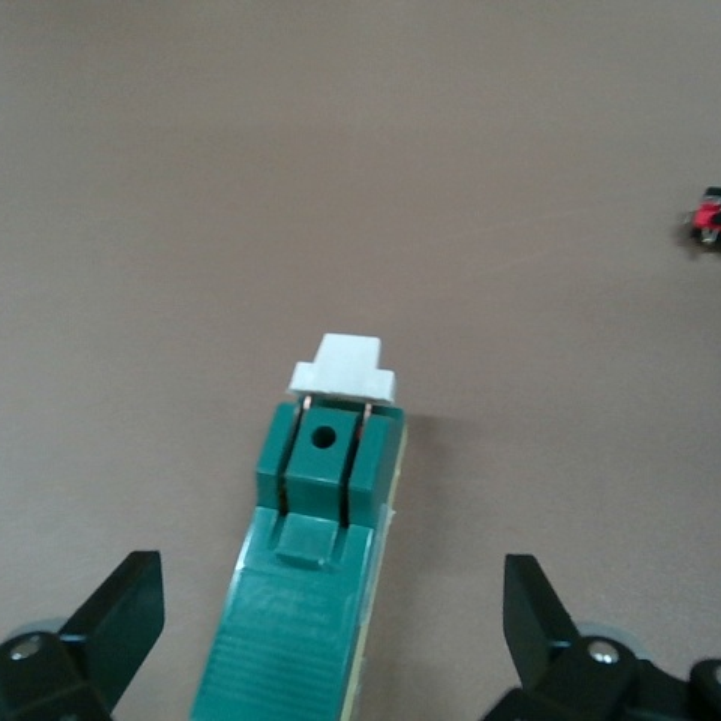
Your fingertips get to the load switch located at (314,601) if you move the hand 1 cm to the left, 1 cm down and 2 cm forward.
